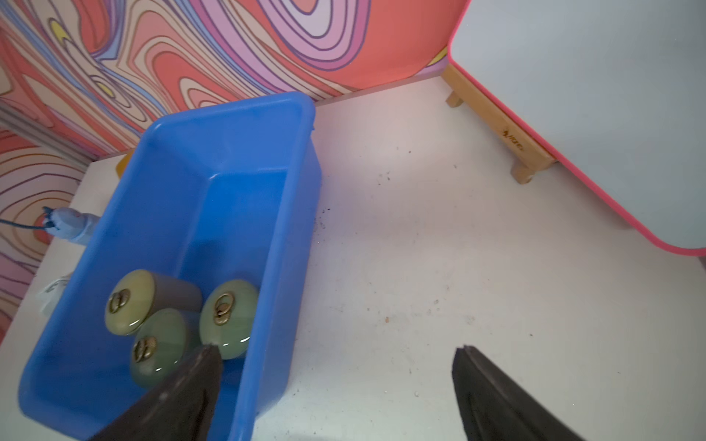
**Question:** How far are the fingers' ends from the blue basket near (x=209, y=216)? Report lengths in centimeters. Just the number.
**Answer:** 44.9

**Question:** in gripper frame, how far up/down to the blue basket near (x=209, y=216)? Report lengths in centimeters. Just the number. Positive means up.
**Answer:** -11.4

